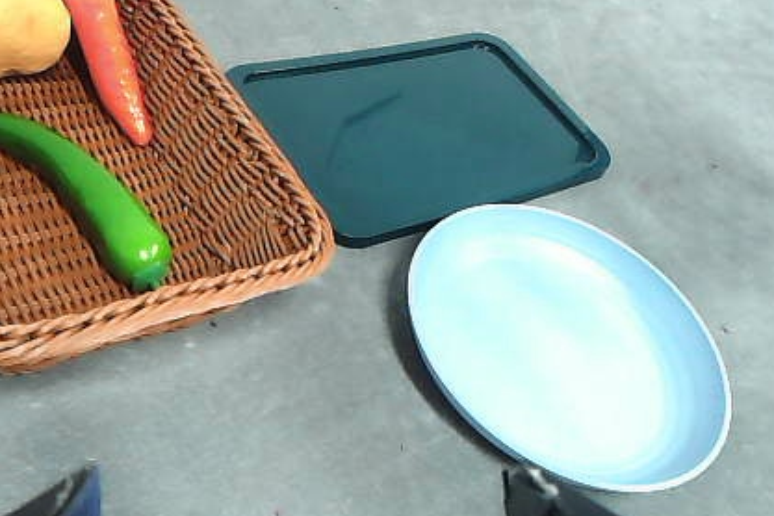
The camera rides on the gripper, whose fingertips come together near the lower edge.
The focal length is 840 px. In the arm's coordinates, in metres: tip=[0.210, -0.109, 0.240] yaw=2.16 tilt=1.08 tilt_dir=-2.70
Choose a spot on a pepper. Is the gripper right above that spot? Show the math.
Pepper: at (130, 242)
Spot straight below the gripper: below the picture
Gap right in the picture ≈ -0.039 m
Gap up in the picture ≈ 0.224 m
Picture right, in the arm's axes = (cos(yaw), sin(yaw)) = (cos(2.16), sin(2.16)) = (-0.556, 0.831)
Picture up, in the arm's axes = (-sin(yaw), cos(yaw)) = (-0.831, -0.556)
Move = gap right · picture right + gap up · picture up = -0.039 · (-0.556, 0.831) + 0.224 · (-0.831, -0.556) = (-0.164, -0.157) m
New position = tip + move = (0.210, -0.109) + (-0.164, -0.157) = (0.046, -0.266) m
Length of the move = √((-0.164)² + (-0.157)²) = 0.227 m
Lined up (within 0.02 m)? 0.227 ≥ 0.02, so no
